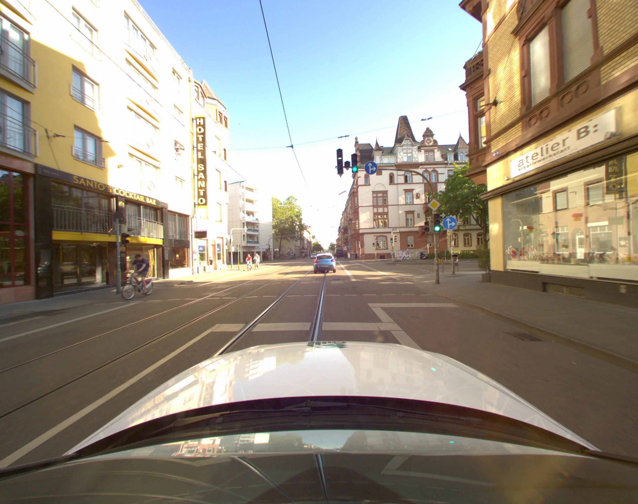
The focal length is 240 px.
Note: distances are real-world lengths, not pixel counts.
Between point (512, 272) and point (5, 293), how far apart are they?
17791 millimetres

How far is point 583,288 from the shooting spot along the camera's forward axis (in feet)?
19.3

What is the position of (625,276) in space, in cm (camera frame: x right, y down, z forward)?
(647, 55, 512)

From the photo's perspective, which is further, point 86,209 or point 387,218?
point 387,218

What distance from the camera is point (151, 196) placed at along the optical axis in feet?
50.1

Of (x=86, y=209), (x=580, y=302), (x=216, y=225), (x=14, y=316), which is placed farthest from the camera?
(x=216, y=225)

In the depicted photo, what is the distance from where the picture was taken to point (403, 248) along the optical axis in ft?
142

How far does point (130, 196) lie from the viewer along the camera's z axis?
13.8 meters

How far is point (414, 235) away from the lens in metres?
42.8

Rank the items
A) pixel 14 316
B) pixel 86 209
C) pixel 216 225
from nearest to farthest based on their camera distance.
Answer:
1. pixel 14 316
2. pixel 86 209
3. pixel 216 225

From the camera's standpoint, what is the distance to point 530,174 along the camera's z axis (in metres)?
7.05

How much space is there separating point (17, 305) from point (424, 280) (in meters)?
16.4

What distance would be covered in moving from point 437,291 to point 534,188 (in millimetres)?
4829

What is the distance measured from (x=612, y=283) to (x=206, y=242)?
25076mm

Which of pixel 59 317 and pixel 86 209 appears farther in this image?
pixel 86 209

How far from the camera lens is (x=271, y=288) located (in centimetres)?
1064

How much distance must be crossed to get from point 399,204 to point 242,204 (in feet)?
111

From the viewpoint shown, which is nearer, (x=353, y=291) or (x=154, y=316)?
(x=154, y=316)

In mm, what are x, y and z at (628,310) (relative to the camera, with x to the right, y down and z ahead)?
(6071, 1185, 4756)

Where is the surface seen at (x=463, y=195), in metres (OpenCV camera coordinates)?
(18.07, -7.03, 30.80)

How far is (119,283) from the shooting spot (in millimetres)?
12917

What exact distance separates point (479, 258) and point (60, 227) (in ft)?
58.4

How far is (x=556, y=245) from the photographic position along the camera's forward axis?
24.3 ft
